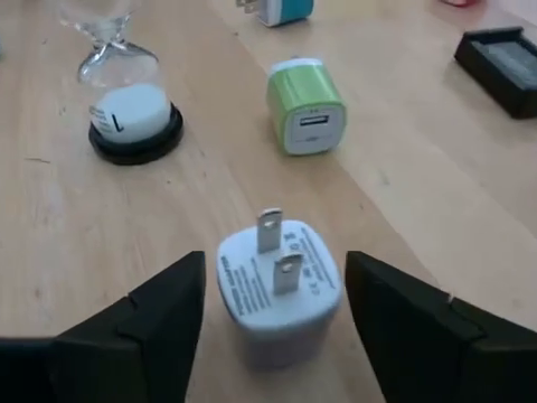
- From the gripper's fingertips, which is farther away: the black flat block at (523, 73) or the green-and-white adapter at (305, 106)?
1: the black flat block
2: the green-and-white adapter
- 1: the black flat block
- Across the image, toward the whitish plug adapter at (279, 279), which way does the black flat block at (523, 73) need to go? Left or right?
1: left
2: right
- 1: left
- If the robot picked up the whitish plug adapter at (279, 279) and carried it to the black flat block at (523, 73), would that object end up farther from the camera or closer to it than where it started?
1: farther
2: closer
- 1: farther
